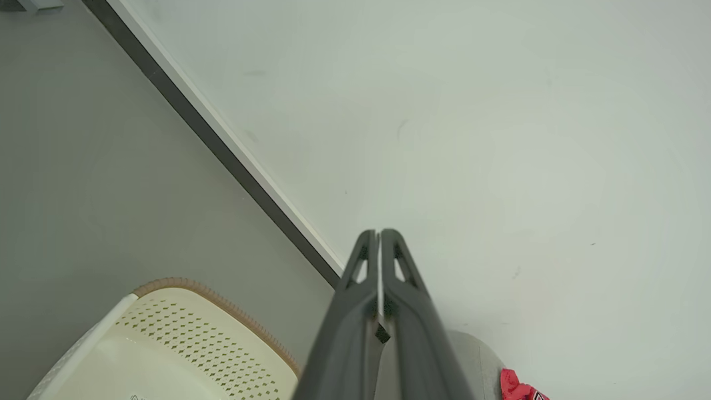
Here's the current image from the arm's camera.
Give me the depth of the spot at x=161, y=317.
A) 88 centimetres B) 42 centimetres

B

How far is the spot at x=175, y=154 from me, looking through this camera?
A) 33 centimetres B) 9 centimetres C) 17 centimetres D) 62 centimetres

D

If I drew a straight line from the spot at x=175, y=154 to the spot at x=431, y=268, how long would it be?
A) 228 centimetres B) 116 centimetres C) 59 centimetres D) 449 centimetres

C

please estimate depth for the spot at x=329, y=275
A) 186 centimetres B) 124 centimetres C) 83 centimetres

C

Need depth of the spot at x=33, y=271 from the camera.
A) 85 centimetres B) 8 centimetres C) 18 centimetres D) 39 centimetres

D

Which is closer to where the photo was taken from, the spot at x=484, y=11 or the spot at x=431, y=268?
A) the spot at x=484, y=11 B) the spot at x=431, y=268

A

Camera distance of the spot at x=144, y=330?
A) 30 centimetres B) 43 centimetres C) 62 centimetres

B

